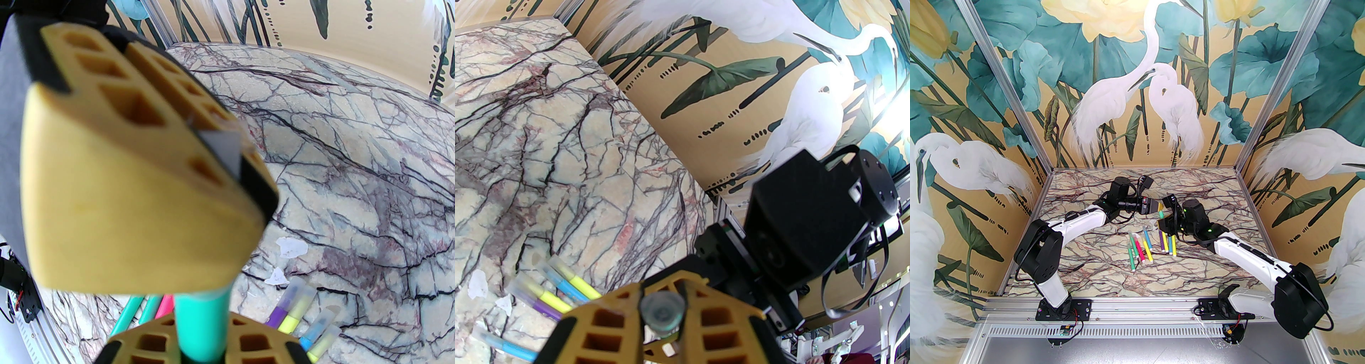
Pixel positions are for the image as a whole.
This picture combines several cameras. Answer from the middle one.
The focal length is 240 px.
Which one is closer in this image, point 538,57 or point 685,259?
point 685,259

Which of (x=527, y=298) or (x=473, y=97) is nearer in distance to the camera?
(x=527, y=298)

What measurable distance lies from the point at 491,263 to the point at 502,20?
505 mm

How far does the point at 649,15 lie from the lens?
1.620ft

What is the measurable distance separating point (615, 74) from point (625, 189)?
0.357 meters

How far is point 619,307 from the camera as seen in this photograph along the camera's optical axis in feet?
0.223

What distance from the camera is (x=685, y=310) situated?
0.067 m

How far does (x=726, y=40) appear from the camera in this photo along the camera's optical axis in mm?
486

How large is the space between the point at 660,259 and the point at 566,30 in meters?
0.582

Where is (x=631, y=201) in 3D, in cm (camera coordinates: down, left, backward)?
(4.7, 5.3, -41.2)

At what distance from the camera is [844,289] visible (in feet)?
6.294

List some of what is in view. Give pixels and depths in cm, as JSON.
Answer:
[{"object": "pen cap", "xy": [662, 313], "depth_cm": 6.5}]

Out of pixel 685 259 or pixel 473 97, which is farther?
pixel 473 97

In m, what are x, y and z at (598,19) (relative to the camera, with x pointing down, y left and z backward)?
(-0.423, 0.173, -0.523)

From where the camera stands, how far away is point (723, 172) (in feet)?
2.210

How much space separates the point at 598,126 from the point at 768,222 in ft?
1.343

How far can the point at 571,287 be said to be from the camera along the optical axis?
0.806 ft

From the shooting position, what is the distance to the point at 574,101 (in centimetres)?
41.2
